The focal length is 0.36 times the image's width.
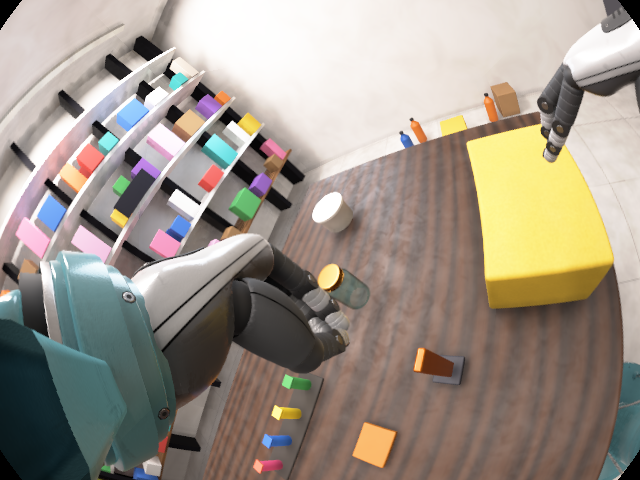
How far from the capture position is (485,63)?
1193mm

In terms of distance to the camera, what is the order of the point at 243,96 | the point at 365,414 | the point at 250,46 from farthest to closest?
the point at 243,96
the point at 250,46
the point at 365,414

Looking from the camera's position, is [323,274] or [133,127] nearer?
[323,274]

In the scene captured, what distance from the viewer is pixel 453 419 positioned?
9.90 inches

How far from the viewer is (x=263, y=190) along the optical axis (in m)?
2.081

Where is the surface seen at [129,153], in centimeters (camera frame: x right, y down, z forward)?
(-160.5, -72.9, 137.9)

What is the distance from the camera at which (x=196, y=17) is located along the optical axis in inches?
53.43

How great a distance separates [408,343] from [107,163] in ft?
6.738

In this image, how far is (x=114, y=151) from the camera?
1.134 meters

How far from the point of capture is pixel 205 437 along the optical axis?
5.139 ft

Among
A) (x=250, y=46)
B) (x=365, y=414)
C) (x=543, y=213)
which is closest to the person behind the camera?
(x=543, y=213)

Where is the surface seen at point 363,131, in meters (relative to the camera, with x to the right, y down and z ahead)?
(0.485, -1.210, 2.349)

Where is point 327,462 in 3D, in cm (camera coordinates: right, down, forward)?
(1.6, 46.6, 32.3)

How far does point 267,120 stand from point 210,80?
0.933 meters

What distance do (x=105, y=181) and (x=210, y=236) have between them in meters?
1.163

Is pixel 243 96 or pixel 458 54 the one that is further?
pixel 243 96

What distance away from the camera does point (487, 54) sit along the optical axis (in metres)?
1.114

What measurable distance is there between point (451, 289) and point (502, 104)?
190.1cm

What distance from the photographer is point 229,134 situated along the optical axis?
198.2cm

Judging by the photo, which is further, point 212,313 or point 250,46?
point 250,46

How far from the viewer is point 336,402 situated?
0.409 m

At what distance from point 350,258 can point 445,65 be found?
2.015 metres

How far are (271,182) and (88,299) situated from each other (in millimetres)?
2284
